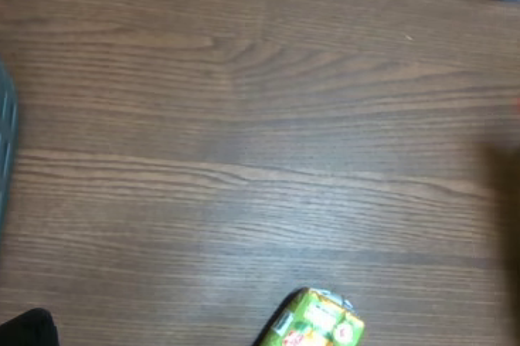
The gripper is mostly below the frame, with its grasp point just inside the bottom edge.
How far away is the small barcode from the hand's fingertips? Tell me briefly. Around 28 cm, I'd say.
